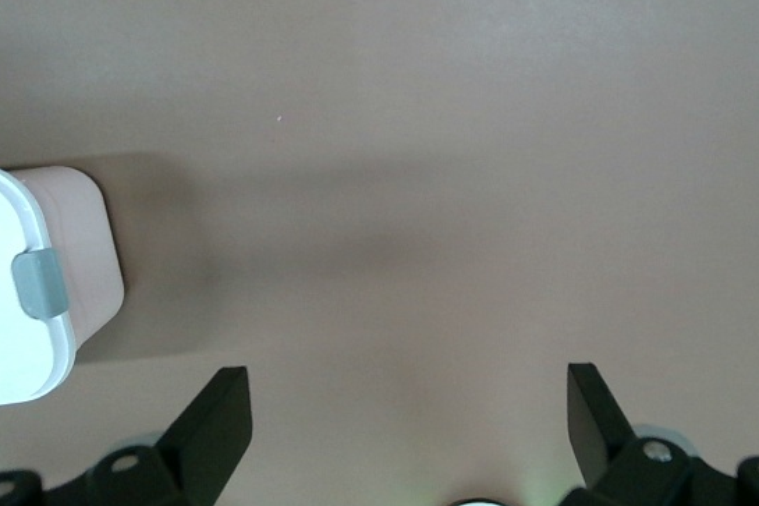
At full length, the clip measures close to seven centimetres.
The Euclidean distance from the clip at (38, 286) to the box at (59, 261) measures three centimetres.
